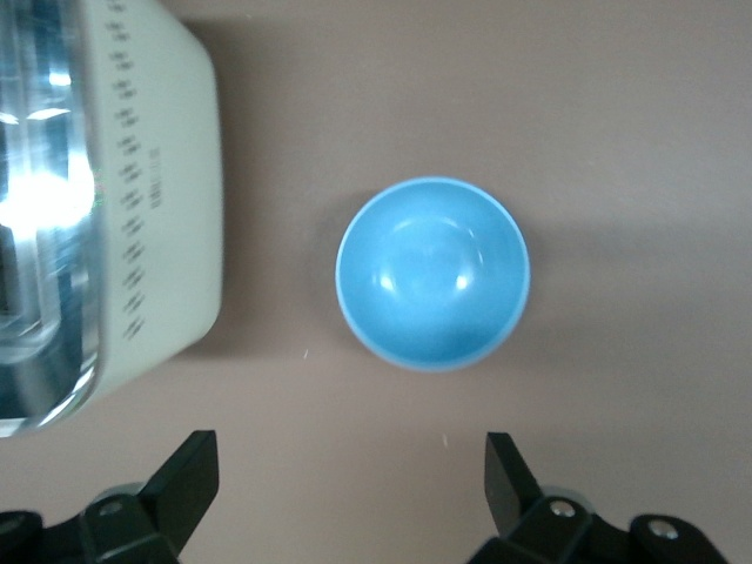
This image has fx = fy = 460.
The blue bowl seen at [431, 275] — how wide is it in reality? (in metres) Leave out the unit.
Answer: 0.136
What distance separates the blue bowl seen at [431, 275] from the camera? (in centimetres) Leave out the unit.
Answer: 36.0
